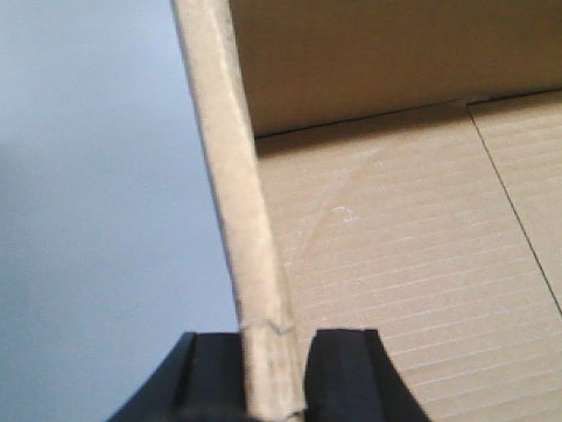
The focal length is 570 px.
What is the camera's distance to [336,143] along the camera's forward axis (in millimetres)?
339

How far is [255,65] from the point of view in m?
0.277

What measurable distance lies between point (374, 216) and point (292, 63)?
9.6 centimetres

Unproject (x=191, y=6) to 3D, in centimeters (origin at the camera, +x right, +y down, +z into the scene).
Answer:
(-1.7, -3.9, 11.0)

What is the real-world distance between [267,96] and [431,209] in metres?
0.112

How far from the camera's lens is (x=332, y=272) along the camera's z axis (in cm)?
30.5

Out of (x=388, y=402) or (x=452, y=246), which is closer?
(x=388, y=402)

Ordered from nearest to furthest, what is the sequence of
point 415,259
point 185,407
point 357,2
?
point 185,407 < point 357,2 < point 415,259

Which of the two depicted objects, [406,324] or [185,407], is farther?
[406,324]

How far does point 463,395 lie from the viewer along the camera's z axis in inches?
11.22

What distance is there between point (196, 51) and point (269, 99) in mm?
200

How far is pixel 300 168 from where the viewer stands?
329 millimetres

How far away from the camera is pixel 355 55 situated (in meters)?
0.289

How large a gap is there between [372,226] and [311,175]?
0.146 ft

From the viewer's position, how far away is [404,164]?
1.101 feet

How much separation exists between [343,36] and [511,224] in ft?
0.468

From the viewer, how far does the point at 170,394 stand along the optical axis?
87 mm

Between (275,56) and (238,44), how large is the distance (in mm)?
21

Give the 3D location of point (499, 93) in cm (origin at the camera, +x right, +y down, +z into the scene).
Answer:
(13.4, -7.2, 35.7)

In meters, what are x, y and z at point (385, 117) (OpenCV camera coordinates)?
(0.063, -0.057, 0.351)

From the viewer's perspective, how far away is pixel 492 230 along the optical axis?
32.2 centimetres

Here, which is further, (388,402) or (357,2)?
(357,2)

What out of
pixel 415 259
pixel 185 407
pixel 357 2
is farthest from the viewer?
pixel 415 259
